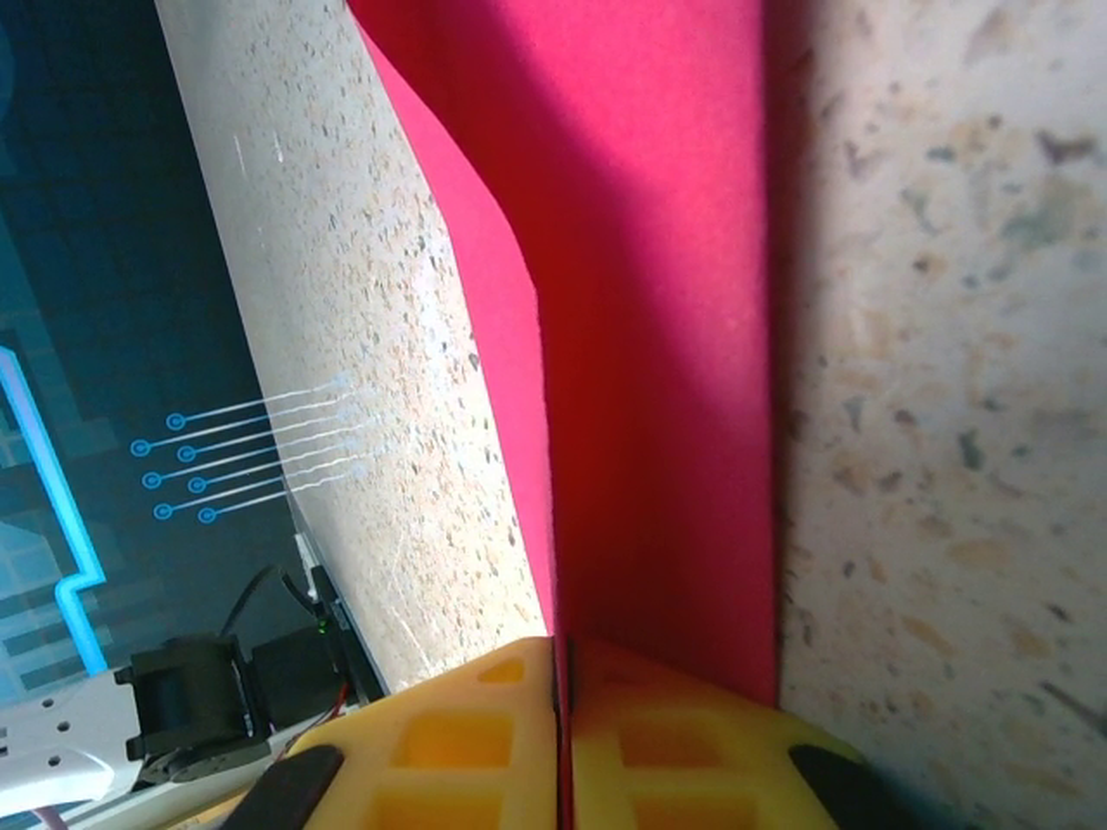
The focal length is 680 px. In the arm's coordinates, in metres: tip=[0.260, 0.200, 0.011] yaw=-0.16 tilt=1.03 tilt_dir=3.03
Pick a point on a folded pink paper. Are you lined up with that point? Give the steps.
Folded pink paper: at (658, 346)
Going straight down, the gripper lands at: (626, 643)
Error right in the image: about 0.007 m
Error up in the image: about 0.050 m
Image right, in the arm's axes = (cos(yaw), sin(yaw)) = (cos(-0.16), sin(-0.16)) = (0.987, -0.159)
Image up, in the arm's axes = (-sin(yaw), cos(yaw)) = (0.159, 0.987)
Move = error right * image right + error up * image up = 0.007 * (0.987, -0.159) + 0.050 * (0.159, 0.987) = (0.015, 0.048) m
Goal = tip + move = (0.260, 0.200) + (0.015, 0.048) = (0.275, 0.248) m
Distance to move = sqrt(0.015^2 + 0.048^2) = 0.050 m
Lined up (within 0.02 m)? 0.050 >= 0.02, so no
